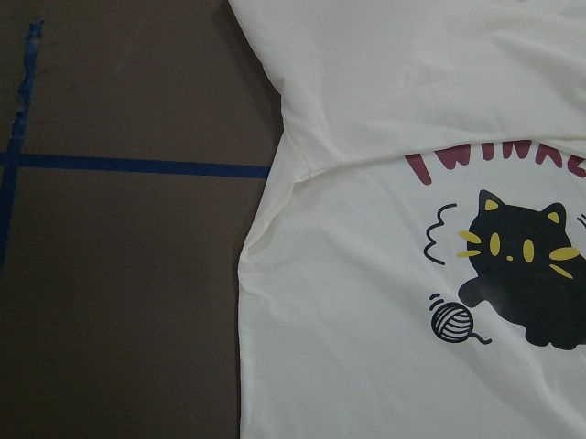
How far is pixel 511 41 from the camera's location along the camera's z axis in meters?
0.401

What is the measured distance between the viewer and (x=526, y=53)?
15.78 inches

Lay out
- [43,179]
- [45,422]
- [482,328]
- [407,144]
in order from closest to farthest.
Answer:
[45,422], [43,179], [482,328], [407,144]

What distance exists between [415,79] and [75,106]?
0.913 feet

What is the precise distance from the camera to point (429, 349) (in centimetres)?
32.1

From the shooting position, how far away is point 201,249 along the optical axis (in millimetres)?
311

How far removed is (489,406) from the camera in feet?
1.043

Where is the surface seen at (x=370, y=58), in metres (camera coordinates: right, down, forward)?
(0.067, -0.143, 0.371)

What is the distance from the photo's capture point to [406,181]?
349 mm

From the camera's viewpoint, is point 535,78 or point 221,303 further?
point 535,78

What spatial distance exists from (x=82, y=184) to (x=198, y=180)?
0.268 feet

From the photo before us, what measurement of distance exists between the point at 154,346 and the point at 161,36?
242 millimetres

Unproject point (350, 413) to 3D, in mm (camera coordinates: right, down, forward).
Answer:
(40, 136, 302)

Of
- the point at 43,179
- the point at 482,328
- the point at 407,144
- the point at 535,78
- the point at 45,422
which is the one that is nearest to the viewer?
the point at 45,422

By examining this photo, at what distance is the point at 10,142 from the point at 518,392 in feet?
1.378

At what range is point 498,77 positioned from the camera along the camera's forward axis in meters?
0.389

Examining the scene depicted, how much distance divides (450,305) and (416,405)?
3.10 inches

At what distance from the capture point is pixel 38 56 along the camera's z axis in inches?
12.78

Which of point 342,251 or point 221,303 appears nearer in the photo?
point 221,303

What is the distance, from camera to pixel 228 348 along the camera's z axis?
0.299 meters

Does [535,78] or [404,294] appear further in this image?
[535,78]

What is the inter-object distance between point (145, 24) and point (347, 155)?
195 mm

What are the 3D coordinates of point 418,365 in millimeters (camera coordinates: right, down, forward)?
(93, 107, 317)
